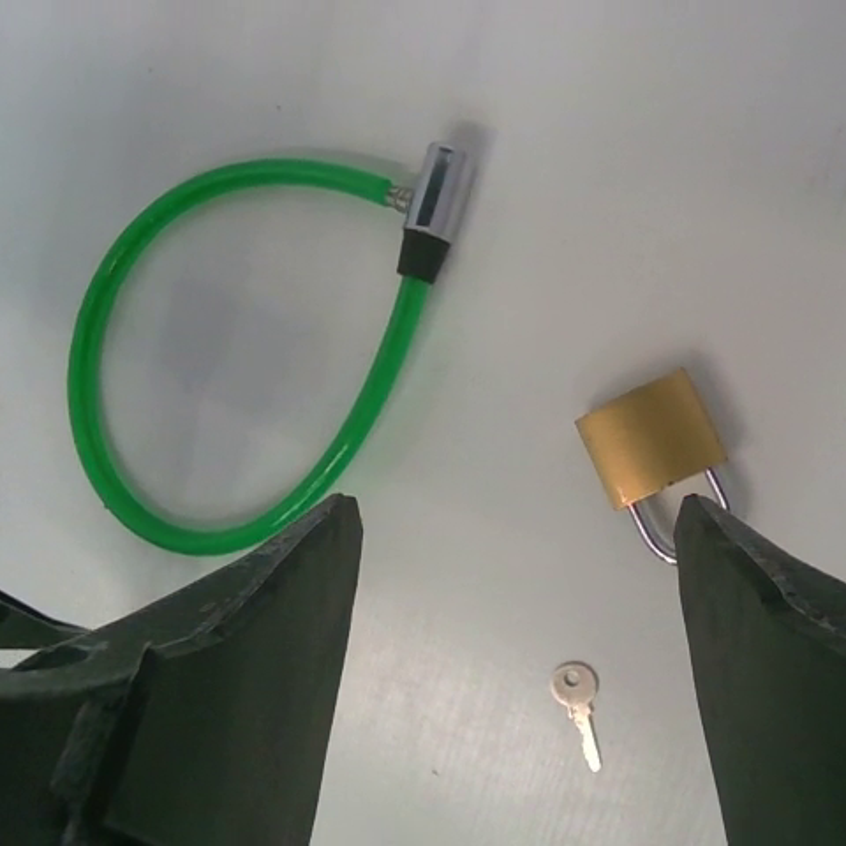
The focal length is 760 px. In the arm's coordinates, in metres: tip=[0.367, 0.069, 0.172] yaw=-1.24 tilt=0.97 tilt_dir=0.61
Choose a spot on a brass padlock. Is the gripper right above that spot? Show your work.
Brass padlock: at (649, 432)
Going straight down, the gripper lands at: (677, 476)
Gap right in the image: about -0.007 m
Gap up in the image: about 0.017 m
Image right, in the arm's axes = (cos(yaw), sin(yaw)) = (cos(-1.24), sin(-1.24)) = (0.325, -0.946)
Image up, in the arm's axes = (-sin(yaw), cos(yaw)) = (0.946, 0.325)
Move = gap right * image right + gap up * image up = -0.007 * (0.325, -0.946) + 0.017 * (0.946, 0.325) = (0.014, 0.012) m
New position = tip + move = (0.367, 0.069) + (0.014, 0.012) = (0.381, 0.081) m
Distance to move = sqrt(0.014^2 + 0.012^2) = 0.018 m
Lined up (within 0.02 m)? 0.018 < 0.02, so yes
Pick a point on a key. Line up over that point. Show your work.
Key: at (575, 682)
Going straight down, the gripper lands at: (677, 476)
Gap right in the image: about -0.042 m
Gap up in the image: about -0.086 m
Image right, in the arm's axes = (cos(yaw), sin(yaw)) = (cos(-1.24), sin(-1.24)) = (0.325, -0.946)
Image up, in the arm's axes = (-sin(yaw), cos(yaw)) = (0.946, 0.325)
Move = gap right * image right + gap up * image up = -0.042 * (0.325, -0.946) + (-0.086) * (0.946, 0.325) = (-0.095, 0.012) m
New position = tip + move = (0.367, 0.069) + (-0.095, 0.012) = (0.272, 0.081) m
Distance to move = sqrt((-0.095)^2 + 0.012^2) = 0.096 m
Lined up already (within 0.02 m)? 0.096 >= 0.02, so no
